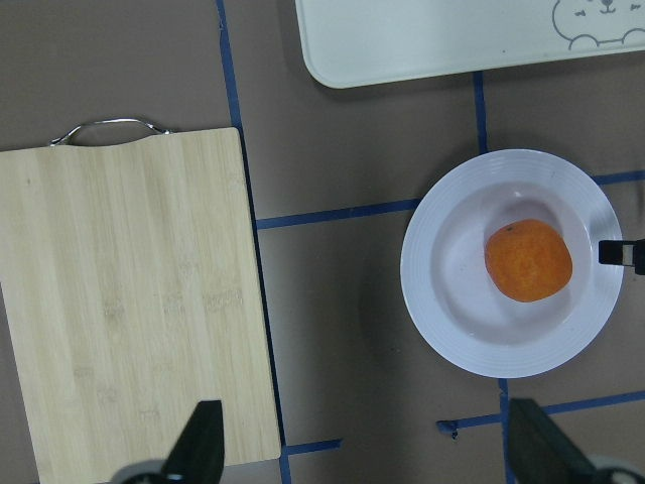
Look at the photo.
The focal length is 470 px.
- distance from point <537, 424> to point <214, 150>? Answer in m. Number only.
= 0.381
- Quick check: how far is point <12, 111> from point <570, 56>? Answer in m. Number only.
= 0.542
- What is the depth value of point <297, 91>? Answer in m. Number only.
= 0.451
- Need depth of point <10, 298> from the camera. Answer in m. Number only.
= 0.443
